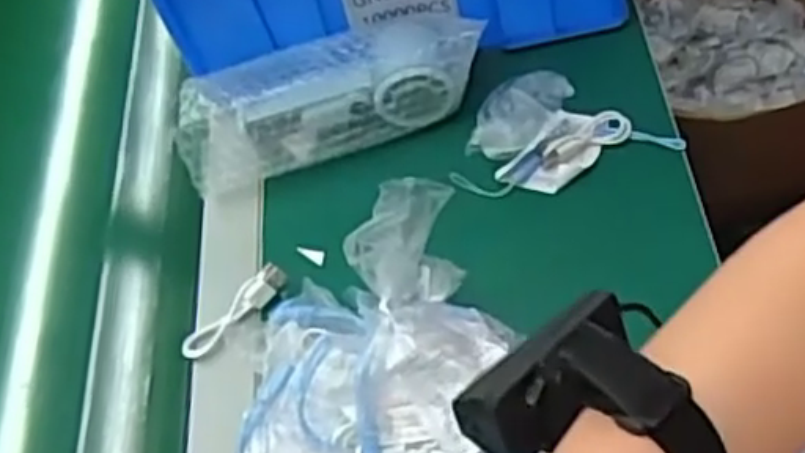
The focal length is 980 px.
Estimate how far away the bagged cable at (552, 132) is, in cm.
70.7
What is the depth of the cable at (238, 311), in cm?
62.9
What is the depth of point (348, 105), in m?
0.667
